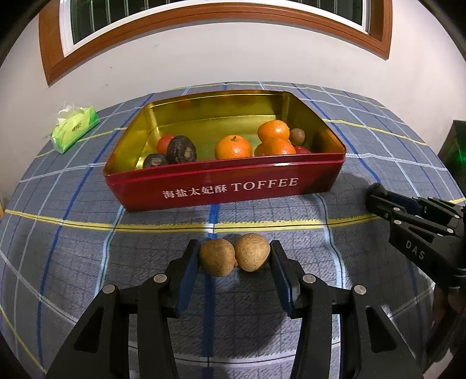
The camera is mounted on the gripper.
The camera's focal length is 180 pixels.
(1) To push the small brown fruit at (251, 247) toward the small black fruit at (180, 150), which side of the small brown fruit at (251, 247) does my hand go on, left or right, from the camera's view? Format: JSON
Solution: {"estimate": "right"}
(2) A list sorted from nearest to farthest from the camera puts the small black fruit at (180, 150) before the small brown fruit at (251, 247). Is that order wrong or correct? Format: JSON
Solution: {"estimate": "wrong"}
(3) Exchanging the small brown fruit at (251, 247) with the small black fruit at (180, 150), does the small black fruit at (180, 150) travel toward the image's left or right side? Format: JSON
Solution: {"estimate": "right"}
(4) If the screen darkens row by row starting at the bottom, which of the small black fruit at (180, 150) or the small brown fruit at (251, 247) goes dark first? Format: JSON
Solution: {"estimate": "the small brown fruit"}
